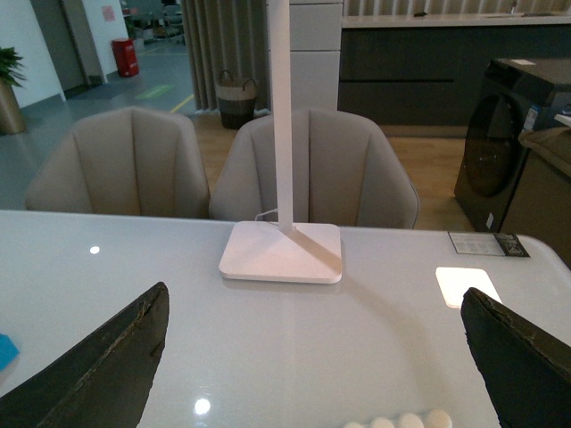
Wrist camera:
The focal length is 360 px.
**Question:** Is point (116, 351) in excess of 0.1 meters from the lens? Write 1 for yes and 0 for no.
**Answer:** 0

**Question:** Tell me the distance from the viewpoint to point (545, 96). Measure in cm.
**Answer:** 142.5 centimeters

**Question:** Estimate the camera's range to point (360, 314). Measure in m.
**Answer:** 0.575 meters

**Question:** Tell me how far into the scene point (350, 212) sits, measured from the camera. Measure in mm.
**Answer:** 952 millimeters

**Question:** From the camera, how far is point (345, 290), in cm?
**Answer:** 62.2 centimeters

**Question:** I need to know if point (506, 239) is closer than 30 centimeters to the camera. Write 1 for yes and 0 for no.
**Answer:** 0

